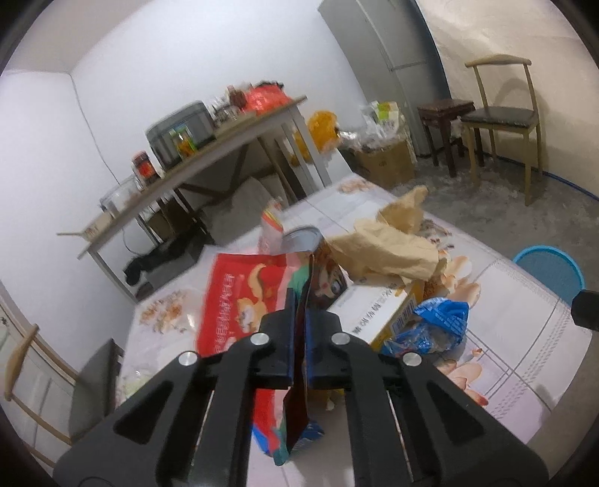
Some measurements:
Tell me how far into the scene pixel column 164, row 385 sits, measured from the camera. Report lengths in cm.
5.2

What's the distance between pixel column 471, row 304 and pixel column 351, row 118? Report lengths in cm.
215.9

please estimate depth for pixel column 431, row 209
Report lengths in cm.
107.4

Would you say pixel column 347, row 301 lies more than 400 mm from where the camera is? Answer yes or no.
No

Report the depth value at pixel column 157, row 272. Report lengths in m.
0.980

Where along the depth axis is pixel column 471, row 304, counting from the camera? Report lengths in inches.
6.7

